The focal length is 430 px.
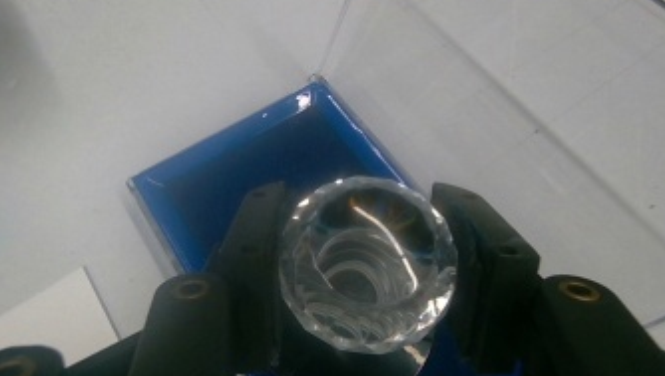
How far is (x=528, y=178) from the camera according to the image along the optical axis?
0.592ft

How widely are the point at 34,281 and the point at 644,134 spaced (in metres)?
0.255

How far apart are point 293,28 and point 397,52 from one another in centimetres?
5.2

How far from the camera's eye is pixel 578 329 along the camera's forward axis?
6.1 centimetres

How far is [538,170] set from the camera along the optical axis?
0.182 metres

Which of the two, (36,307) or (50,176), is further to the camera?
(50,176)

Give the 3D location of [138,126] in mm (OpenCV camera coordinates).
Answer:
(-83, -26, 184)

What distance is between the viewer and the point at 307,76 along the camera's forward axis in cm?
20.1

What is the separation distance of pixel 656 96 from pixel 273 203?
200mm

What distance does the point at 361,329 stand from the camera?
0.082 metres

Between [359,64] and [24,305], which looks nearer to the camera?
[24,305]

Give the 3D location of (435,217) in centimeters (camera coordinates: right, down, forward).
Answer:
(2.1, 0.6, 8.8)

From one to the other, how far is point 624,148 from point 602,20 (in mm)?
78

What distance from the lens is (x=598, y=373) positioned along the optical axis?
0.053 meters

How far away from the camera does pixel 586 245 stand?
16.7 centimetres

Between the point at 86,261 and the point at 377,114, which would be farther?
the point at 377,114

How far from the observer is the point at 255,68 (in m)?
0.202
